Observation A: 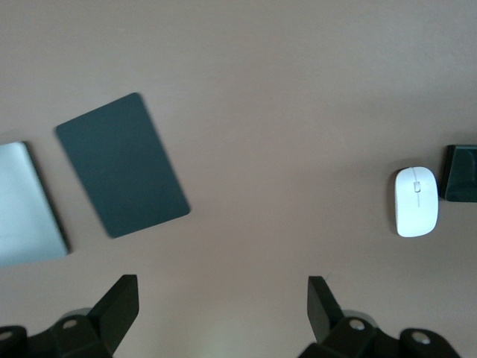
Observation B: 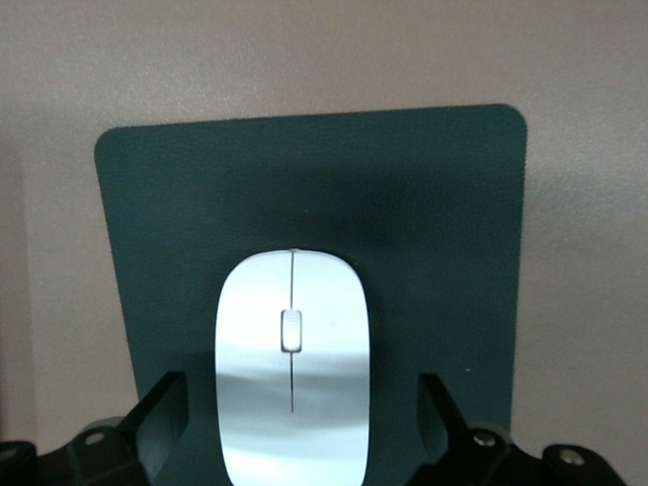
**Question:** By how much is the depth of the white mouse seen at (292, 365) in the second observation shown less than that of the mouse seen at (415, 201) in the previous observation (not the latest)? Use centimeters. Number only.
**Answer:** 27.5

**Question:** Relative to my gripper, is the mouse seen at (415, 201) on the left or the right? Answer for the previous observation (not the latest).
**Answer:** right

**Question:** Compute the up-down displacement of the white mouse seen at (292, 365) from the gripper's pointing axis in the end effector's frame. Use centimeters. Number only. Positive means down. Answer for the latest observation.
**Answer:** -1.9

